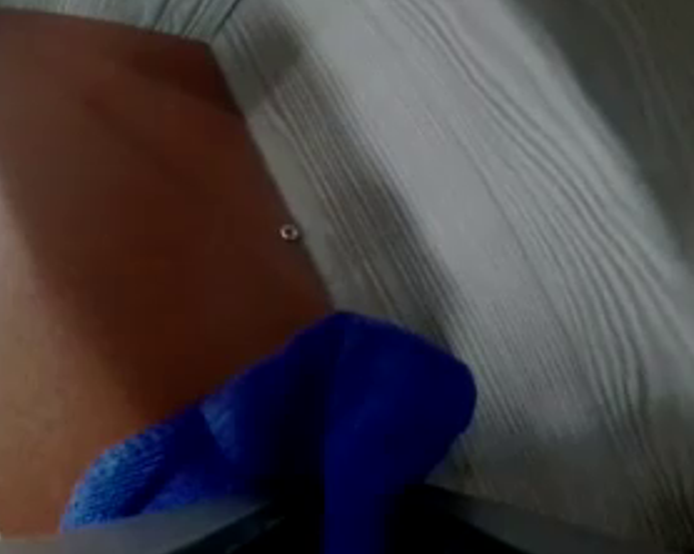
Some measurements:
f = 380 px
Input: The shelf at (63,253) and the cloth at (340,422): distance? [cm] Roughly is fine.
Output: 9 centimeters
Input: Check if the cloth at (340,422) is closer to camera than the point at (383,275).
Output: Yes
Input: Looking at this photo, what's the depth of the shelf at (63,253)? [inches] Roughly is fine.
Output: 4 inches
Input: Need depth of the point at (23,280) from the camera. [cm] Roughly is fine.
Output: 9 centimeters
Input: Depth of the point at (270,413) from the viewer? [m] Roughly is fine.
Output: 0.10 meters
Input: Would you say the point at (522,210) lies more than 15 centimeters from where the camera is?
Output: No
